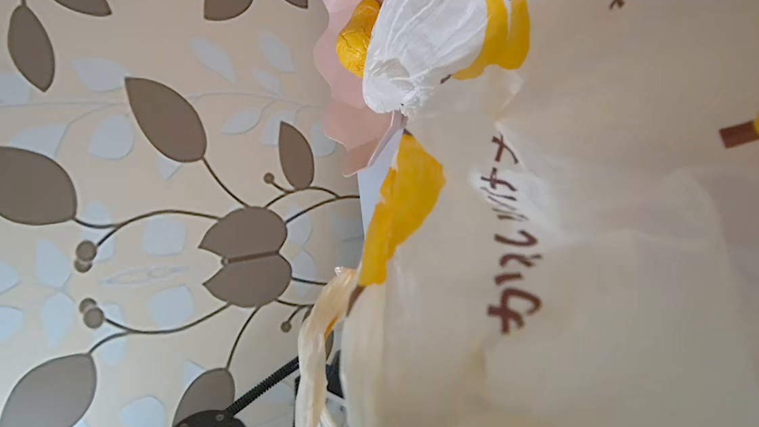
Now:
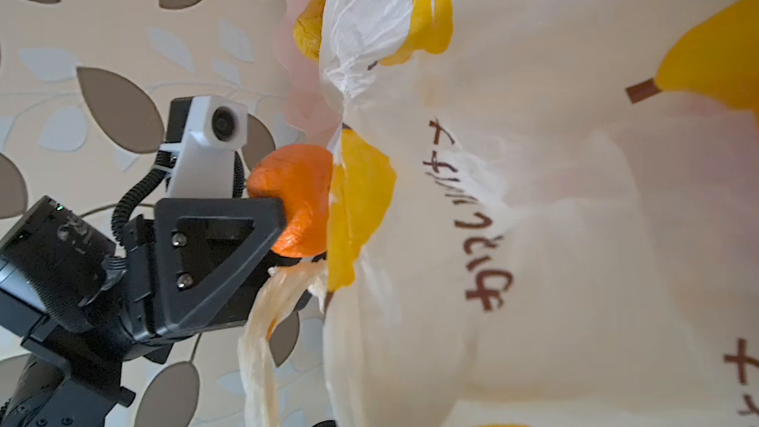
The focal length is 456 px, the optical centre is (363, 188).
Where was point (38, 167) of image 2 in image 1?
[87, 174]
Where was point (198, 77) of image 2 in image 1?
[239, 87]
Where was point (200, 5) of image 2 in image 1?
[243, 16]
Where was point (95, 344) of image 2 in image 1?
moved
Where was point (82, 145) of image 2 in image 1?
[128, 153]
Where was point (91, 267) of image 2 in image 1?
moved
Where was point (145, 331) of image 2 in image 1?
moved
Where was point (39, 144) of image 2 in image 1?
[88, 152]
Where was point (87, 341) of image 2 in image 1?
moved
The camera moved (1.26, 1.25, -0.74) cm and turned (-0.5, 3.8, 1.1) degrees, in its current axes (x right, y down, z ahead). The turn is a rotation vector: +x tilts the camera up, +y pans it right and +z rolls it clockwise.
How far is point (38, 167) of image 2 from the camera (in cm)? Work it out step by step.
Match in image 1: (87, 174)
Lens distortion: small
Without the rotation = (87, 174) rotated by (0.5, -3.8, -1.1) degrees = (44, 175)
Disparity in y = 175 − 167 = 8 px, too small to triangulate
Depth ≈ 68.1 cm
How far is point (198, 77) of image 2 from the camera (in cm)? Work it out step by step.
Match in image 1: (239, 87)
Lens distortion: small
Without the rotation = (239, 87) rotated by (0.5, -3.8, -1.1) degrees = (204, 83)
Disparity in x = 204 − 198 = 6 px, too small to triangulate
Depth ≈ 78.4 cm
